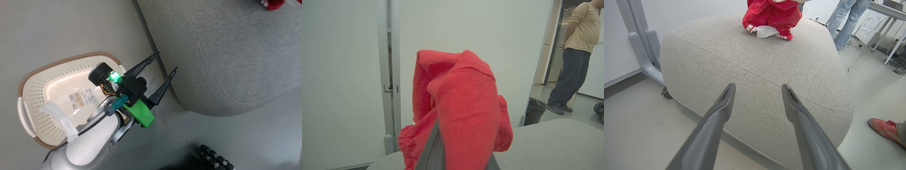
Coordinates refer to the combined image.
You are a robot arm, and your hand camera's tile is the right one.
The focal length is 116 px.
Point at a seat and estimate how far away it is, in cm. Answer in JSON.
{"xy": [757, 68], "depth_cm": 24.8}
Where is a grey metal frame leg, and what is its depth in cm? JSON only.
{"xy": [644, 50], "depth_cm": 47.4}
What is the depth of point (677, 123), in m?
0.44
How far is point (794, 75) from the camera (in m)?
0.24
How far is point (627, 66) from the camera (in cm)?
45.1
